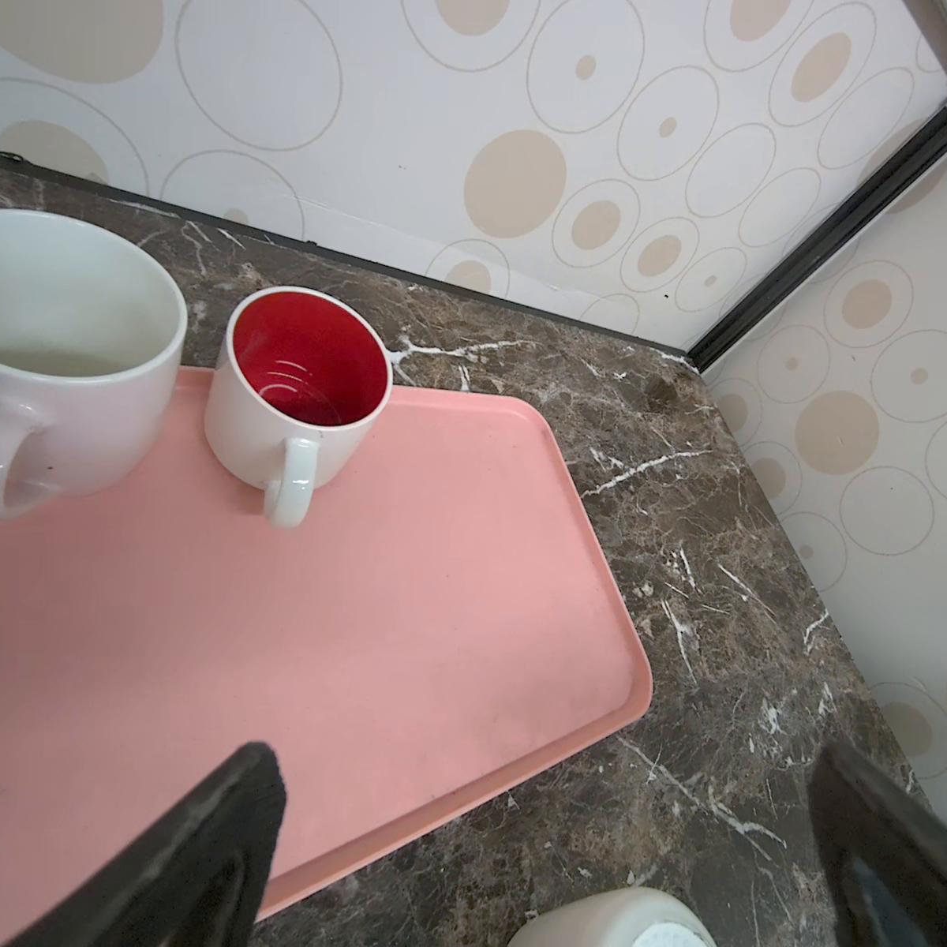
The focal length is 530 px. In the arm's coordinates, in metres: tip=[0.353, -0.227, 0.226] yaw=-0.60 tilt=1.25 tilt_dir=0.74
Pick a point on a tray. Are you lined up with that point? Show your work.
Tray: pixel (409, 639)
Where the gripper would land if it went straight down: (253, 890)
Offset right in the picture ≈ 0.050 m
Offset up in the picture ≈ 0.116 m
Picture right, in the arm's axes = (cos(yaw), sin(yaw)) = (cos(-0.60), sin(-0.60)) = (0.825, -0.565)
Picture up, in the arm's axes = (-sin(yaw), cos(yaw)) = (0.565, 0.825)
Move = offset right × picture right + offset up × picture up = 0.050 × (0.825, -0.565) + 0.116 × (0.565, 0.825) = (0.107, 0.067) m
Goal = tip + move = (0.353, -0.227) + (0.107, 0.067) = (0.460, -0.160) m
Distance to move = √(0.107² + 0.067²) = 0.126 m
Lined up (within 0.02 m)? 0.126 ≥ 0.02, so no
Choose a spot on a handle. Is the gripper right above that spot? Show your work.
Handle: pixel (289, 495)
Where the gripper would land if it went straight down: (253, 890)
Offset right in the picture ≈ -0.044 m (measured in the arm's xy plane; from this camera angle, the point appears right of the landing spot)
Offset up in the picture ≈ 0.143 m
Picture right, in the arm's axes = (cos(yaw), sin(yaw)) = (cos(-0.60), sin(-0.60)) = (0.825, -0.565)
Picture up, in the arm's axes = (-sin(yaw), cos(yaw)) = (0.565, 0.825)
Move = offset right × picture right + offset up × picture up = -0.044 × (0.825, -0.565) + 0.143 × (0.565, 0.825) = (0.044, 0.143) m
Goal = tip + move = (0.353, -0.227) + (0.044, 0.143) = (0.397, -0.084) m
Distance to move = √(0.044² + 0.143²) = 0.150 m
Lined up (within 0.02 m)? 0.150 ≥ 0.02, so no
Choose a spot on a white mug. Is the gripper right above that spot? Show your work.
White mug: pixel (46, 310)
Where the gripper would land if it went straight down: (253, 890)
Offset right in the picture ≈ -0.160 m
Offset up in the picture ≈ 0.179 m
Picture right, in the arm's axes = (cos(yaw), sin(yaw)) = (cos(-0.60), sin(-0.60)) = (0.825, -0.565)
Picture up, in the arm's axes = (-sin(yaw), cos(yaw)) = (0.565, 0.825)
Move = offset right × picture right + offset up × picture up = -0.160 × (0.825, -0.565) + 0.179 × (0.565, 0.825) = (-0.031, 0.238) m
Goal = tip + move = (0.353, -0.227) + (-0.031, 0.238) = (0.322, 0.011) m
Distance to move = √((-0.031)² + 0.238²) = 0.240 m
Lined up (within 0.02 m)? 0.240 ≥ 0.02, so no
